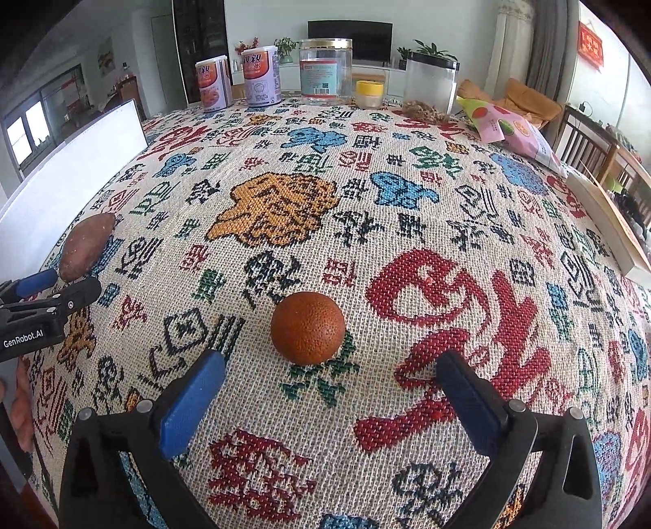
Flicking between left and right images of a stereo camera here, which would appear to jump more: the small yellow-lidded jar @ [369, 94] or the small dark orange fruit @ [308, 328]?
The small dark orange fruit.
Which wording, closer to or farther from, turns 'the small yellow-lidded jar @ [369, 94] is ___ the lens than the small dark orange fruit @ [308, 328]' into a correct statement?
Farther from.
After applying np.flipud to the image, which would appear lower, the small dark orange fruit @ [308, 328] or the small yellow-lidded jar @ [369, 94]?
The small yellow-lidded jar.
